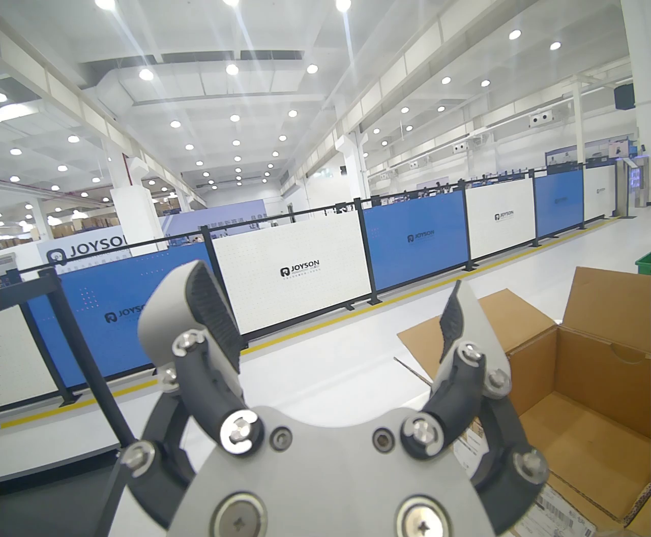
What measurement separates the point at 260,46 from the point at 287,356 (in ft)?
19.661

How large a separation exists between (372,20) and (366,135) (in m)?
3.036

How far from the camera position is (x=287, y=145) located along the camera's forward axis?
781.4 centimetres

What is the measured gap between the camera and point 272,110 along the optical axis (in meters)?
6.598

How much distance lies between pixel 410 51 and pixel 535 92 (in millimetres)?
3492

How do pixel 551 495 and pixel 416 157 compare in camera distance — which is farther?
pixel 416 157

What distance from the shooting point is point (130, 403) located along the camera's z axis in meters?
1.743

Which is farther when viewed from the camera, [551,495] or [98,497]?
[98,497]

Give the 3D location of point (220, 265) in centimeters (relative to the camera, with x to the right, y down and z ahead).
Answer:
(-100.7, -3.2, 216.9)

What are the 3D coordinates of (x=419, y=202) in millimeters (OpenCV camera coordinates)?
(975, -748, 2723)

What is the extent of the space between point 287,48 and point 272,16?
2.394 ft

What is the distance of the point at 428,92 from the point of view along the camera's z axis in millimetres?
6851

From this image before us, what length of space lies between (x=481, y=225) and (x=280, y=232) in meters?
2.503

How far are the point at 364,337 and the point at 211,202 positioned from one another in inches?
275.48

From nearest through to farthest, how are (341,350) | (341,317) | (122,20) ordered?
(341,350) → (341,317) → (122,20)

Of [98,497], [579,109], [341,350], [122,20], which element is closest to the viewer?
[98,497]

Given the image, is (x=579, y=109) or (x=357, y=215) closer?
(x=357, y=215)

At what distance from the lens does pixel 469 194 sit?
2911mm

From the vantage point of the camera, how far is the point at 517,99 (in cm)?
610.2

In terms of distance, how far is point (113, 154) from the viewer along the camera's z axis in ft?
16.572

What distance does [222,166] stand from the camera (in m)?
7.408

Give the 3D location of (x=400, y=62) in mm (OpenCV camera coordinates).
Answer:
(1721, -5259, 5952)

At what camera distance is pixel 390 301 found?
2667 millimetres
